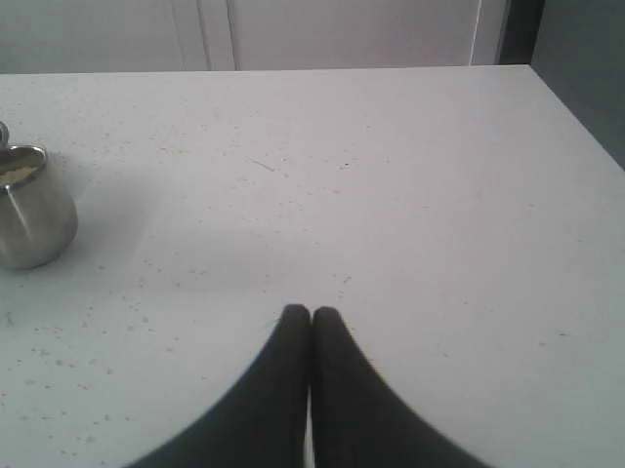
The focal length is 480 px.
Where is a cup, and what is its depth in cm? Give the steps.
Location: (34, 210)
Edge pixels: (39, 147), (39, 265)
Size in pixels = 265 - 147 = 118 px
Actual size ≈ 9.1 cm
Distance from the camera = focal length × actual size / size in pixels = 480 × 9.1 / 118 = 37.0 cm
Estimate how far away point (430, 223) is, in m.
0.399
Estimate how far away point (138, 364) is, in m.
0.301
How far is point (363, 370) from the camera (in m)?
0.087
